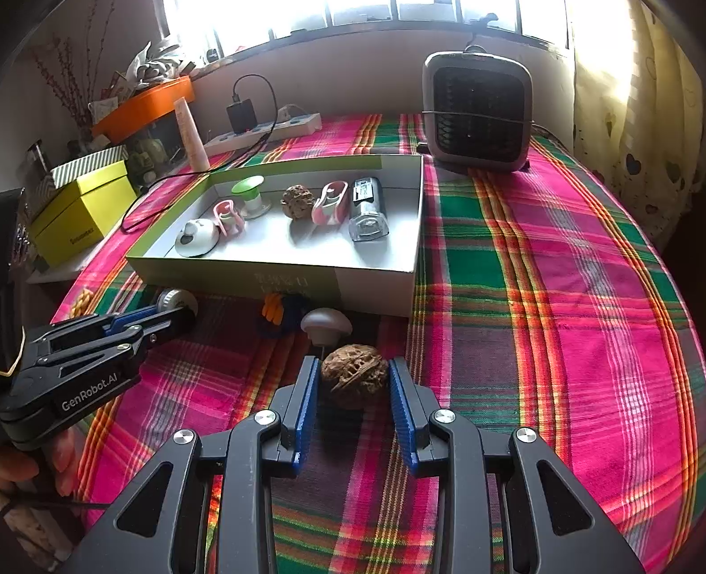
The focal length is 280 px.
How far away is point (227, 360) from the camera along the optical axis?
146 millimetres

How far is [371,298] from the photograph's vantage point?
142 mm

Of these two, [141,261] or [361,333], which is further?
[141,261]

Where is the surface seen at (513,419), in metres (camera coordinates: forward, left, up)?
(0.103, -0.076, -0.062)

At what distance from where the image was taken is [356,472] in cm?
10.0

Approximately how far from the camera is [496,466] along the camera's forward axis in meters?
0.060

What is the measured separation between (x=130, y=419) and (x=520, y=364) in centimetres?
24.0

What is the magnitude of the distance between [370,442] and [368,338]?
2.18 inches

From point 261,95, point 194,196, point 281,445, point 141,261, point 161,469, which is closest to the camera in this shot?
point 161,469

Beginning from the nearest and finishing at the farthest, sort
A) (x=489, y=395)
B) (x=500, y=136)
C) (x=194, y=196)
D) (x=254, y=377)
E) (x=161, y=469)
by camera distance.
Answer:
(x=161, y=469) → (x=489, y=395) → (x=254, y=377) → (x=500, y=136) → (x=194, y=196)

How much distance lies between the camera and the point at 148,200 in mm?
383

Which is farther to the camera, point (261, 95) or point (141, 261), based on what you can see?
point (261, 95)

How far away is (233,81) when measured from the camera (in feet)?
1.575

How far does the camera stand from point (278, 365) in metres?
0.141

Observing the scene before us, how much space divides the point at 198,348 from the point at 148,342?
3.8cm

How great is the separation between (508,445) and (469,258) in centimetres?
13.5

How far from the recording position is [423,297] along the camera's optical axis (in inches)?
6.23

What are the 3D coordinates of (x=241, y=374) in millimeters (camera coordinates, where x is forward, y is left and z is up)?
(139, 62, -49)

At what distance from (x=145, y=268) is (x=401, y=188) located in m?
0.239

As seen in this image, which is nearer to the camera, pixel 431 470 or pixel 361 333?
pixel 431 470

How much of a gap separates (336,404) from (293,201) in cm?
15.7

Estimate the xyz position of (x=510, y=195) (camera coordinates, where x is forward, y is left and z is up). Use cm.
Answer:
(22.5, -15.2, 9.0)

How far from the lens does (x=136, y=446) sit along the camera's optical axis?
109 millimetres
